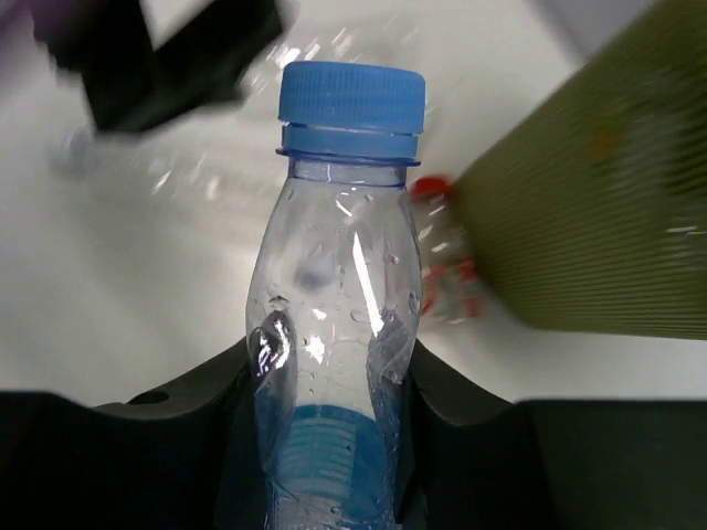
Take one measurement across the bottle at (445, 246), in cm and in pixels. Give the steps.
True span ≈ 14.2 cm
Opposite edges: (439, 175), (453, 322)
Span in pixels = √((453 - 439)² + (322 - 175)²) = 148 px
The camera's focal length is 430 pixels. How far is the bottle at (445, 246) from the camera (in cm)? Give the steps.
Distance from the camera = focal length · true span / span in pixels = 430 · 14.2 / 148 = 41.3 cm
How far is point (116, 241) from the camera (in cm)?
36.2
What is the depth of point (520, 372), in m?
0.453
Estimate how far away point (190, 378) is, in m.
0.088
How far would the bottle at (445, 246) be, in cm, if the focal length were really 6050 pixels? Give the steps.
Distance from the camera = focal length · true span / span in pixels = 6050 · 14.2 / 148 = 580.5 cm
